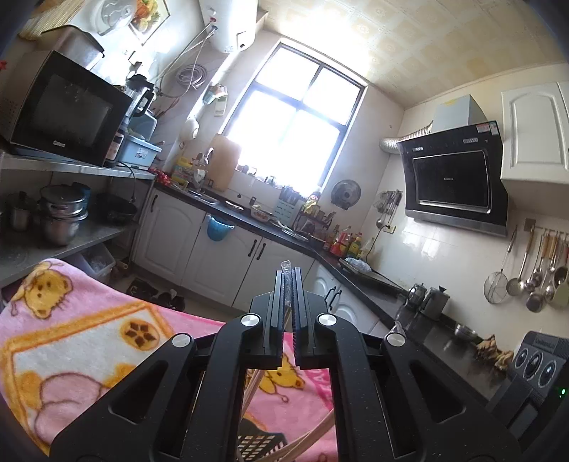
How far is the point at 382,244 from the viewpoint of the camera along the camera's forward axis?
1.742 meters

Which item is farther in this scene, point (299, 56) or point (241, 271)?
point (299, 56)

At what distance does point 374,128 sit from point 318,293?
1844 mm

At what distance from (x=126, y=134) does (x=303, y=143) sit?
1.676 metres

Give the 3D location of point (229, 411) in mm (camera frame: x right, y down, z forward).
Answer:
(-14, 48, 40)

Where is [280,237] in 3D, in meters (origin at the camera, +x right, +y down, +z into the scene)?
(-0.025, 0.075, 1.483)

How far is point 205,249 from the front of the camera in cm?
139.9

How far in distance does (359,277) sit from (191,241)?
3.531 feet

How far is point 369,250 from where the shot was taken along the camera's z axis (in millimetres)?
1727

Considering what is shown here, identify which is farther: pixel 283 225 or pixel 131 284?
pixel 283 225

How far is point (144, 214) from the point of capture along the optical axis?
127.9cm

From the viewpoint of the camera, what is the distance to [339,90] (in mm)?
2090

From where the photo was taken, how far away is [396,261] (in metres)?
1.502

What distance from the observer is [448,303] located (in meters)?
0.927

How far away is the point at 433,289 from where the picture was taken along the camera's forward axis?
92.9 cm

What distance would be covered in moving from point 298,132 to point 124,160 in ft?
5.386

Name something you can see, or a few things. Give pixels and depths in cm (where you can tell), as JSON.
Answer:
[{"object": "microwave", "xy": [60, 110]}, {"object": "bright window", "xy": [292, 135]}, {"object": "pink cartoon blanket", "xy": [71, 341]}, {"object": "range hood", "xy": [452, 181], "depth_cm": 101.6}]

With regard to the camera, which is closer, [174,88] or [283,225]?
[174,88]
